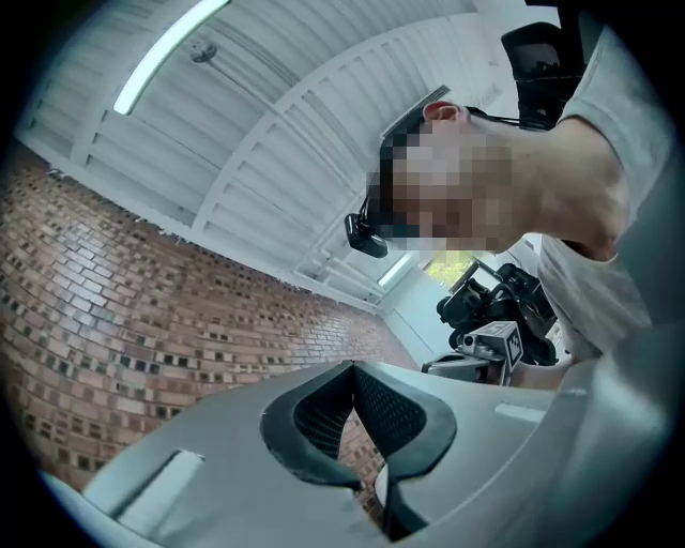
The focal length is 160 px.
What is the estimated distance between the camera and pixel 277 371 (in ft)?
2.847

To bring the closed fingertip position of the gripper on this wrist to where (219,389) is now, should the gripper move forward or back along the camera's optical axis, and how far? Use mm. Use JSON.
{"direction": "forward", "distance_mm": 437}

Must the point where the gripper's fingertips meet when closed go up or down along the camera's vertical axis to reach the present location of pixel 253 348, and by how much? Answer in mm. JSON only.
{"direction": "down", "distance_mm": 391}

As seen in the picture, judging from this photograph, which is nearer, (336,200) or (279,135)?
(279,135)

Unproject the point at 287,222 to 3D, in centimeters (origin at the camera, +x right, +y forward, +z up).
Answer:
(-63.8, 170.8, 60.9)

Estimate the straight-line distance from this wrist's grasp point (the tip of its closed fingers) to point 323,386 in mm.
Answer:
40

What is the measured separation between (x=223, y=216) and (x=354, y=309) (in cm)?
233.2

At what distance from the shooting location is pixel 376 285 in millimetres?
3138

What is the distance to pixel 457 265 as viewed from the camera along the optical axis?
2990 mm

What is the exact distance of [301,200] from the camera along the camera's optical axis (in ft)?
5.355

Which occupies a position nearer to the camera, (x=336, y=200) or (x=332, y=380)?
(x=332, y=380)

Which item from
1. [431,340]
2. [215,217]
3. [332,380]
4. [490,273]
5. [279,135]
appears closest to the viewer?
[332,380]

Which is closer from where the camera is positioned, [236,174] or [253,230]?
[236,174]

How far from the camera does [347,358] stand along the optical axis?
150.8 cm

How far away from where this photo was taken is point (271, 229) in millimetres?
1671

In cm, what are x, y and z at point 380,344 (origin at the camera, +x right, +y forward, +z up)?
(56.4, 237.3, -106.0)

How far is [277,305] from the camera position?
4.500 ft

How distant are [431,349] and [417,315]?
2.447 feet

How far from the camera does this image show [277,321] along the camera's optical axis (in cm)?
122.2

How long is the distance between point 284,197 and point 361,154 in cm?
98.5

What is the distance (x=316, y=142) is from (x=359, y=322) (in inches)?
94.57

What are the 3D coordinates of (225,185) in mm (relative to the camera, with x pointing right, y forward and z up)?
(-1102, 1183, 841)

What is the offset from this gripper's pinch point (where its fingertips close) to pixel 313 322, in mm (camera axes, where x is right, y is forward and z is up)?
(-322, 1469, -418)

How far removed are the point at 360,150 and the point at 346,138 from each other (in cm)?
21.1

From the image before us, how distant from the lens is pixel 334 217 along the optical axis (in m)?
1.936

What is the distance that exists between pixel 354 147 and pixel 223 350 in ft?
6.946

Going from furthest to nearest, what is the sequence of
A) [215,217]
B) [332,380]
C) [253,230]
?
[253,230], [215,217], [332,380]
